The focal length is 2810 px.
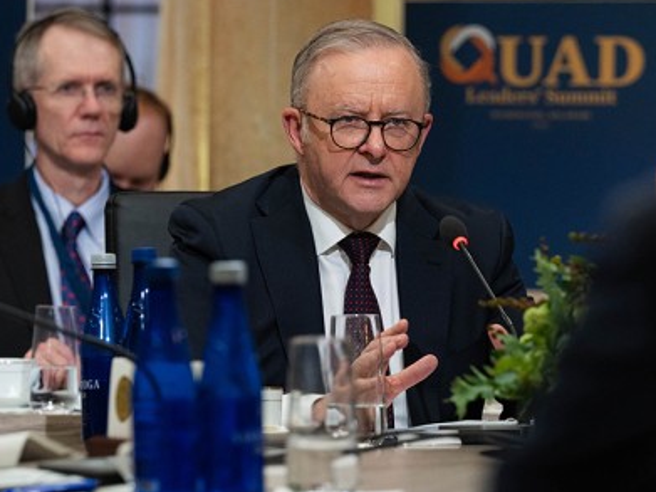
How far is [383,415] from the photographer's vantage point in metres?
4.89

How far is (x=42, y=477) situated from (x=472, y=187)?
5691mm

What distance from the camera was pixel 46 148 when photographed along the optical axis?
8.59 m

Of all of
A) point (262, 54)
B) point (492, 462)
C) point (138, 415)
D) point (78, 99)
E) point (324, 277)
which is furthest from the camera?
point (262, 54)

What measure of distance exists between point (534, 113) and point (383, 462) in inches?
212

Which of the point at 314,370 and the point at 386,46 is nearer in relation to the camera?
the point at 314,370

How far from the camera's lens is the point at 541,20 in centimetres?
960

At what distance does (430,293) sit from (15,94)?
8.81ft

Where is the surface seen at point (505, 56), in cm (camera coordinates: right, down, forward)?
(61, -65, 968)

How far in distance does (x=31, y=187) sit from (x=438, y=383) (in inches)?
100

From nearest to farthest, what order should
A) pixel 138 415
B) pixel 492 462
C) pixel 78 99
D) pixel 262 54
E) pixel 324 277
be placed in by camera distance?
pixel 138 415
pixel 492 462
pixel 324 277
pixel 78 99
pixel 262 54

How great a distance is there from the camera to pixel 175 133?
12.1 meters

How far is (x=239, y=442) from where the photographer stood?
10.3 feet

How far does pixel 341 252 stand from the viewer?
6416 mm

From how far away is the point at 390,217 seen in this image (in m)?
6.51

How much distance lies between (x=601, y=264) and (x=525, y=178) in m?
7.51

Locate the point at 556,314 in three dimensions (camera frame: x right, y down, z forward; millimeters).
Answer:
(344, 104, 4237)

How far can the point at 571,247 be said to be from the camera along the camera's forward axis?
9474 millimetres

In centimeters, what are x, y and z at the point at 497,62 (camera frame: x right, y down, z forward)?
(58, -63, 968)

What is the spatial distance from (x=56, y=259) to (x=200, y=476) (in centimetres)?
509

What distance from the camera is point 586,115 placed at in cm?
956

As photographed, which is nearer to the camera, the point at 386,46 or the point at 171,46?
the point at 386,46

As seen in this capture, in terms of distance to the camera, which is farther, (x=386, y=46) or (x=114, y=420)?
(x=386, y=46)
